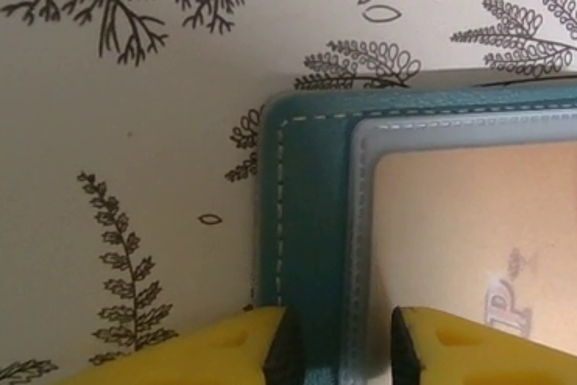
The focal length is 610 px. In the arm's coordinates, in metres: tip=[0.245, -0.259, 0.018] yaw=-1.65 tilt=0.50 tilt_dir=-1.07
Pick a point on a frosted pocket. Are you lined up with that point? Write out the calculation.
Frosted pocket: at (365, 206)
Where the gripper would land: (334, 324)
Offset right in the image ≈ 0.004 m
Offset up in the image ≈ 0.019 m
Image right, in the arm's axes = (cos(yaw), sin(yaw)) = (cos(-1.65), sin(-1.65)) = (-0.079, -0.997)
Image up, in the arm's axes = (-sin(yaw), cos(yaw)) = (0.997, -0.079)
Move = offset right × image right + offset up × image up = 0.004 × (-0.079, -0.997) + 0.019 × (0.997, -0.079) = (0.019, -0.005) m
Target = tip + move = (0.245, -0.259) + (0.019, -0.005) = (0.264, -0.264) m
Distance to move = √(0.019² + (-0.005)²) = 0.01965 m
Lined up (within 0.02 m)? 0.01965 < 0.02, so yes
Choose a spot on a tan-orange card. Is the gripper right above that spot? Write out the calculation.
Tan-orange card: at (499, 250)
Where the gripper would land: (334, 324)
Offset right in the image ≈ 0.028 m
Offset up in the image ≈ 0.009 m
Image right, in the arm's axes = (cos(yaw), sin(yaw)) = (cos(-1.65), sin(-1.65)) = (-0.079, -0.997)
Image up, in the arm's axes = (-sin(yaw), cos(yaw)) = (0.997, -0.079)
Move = offset right × image right + offset up × image up = 0.028 × (-0.079, -0.997) + 0.009 × (0.997, -0.079) = (0.007, -0.029) m
Target = tip + move = (0.245, -0.259) + (0.007, -0.029) = (0.252, -0.288) m
Distance to move = √(0.007² + (-0.029)²) = 0.030 m
Lined up (within 0.02 m)? 0.030 ≥ 0.02, so no
